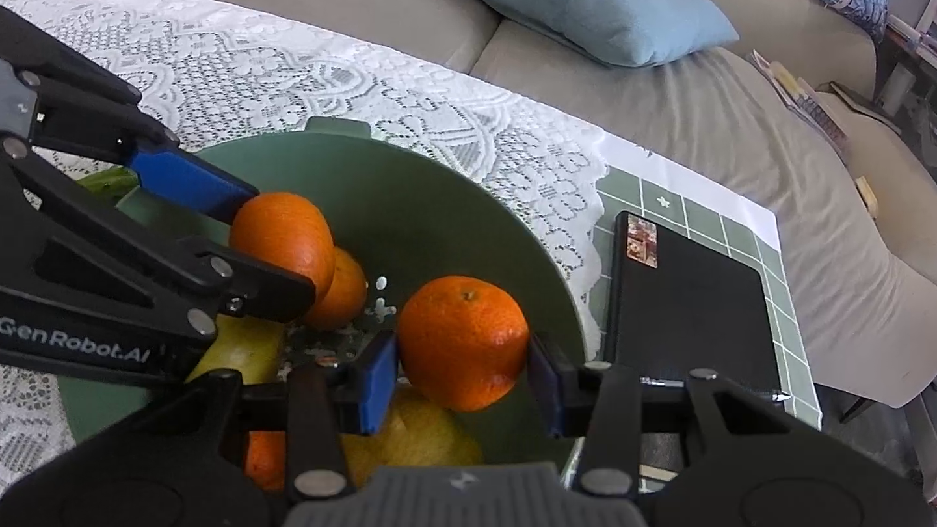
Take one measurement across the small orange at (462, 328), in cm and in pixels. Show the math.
Actual size ≈ 4.1 cm
Edge pixels: (462, 276), (462, 410)
Size in the image = 410 − 276 = 134 px
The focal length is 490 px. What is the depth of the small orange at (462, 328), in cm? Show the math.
Distance = focal length × actual size / size in the image = 490 × 4.1 / 134 = 15.0 cm
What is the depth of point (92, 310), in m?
0.064
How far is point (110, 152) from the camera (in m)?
0.129
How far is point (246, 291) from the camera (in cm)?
13.0
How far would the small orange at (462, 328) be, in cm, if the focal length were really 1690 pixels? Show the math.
Distance = focal length × actual size / size in the image = 1690 × 4.1 / 134 = 51.7 cm
